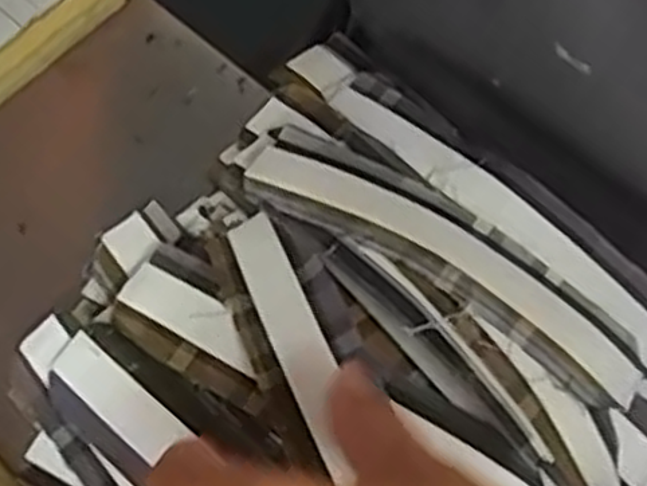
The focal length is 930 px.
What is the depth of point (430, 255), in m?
0.28
